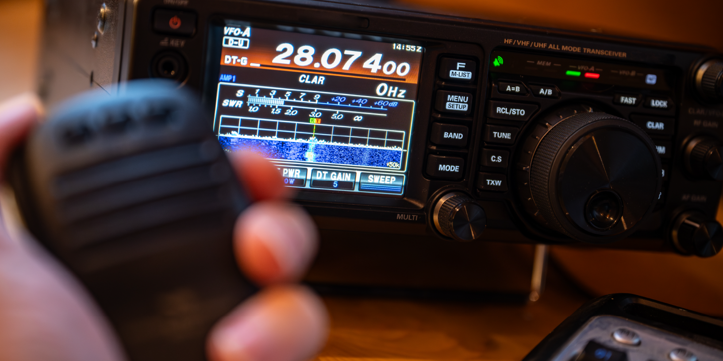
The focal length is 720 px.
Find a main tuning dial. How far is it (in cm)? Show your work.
Pixel: (589, 174)
Opposite edges: (523, 148), (655, 202)
Size in the image = √((655 - 523)² + (202 - 148)²) = 143 px
Physical size ≈ 4.9 cm
Depth = focal length · physical size / size in the image = 720 · 4.9 / 143 = 24.7 cm
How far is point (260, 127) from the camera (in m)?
0.252
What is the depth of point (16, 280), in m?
0.156
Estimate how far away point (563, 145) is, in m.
0.248
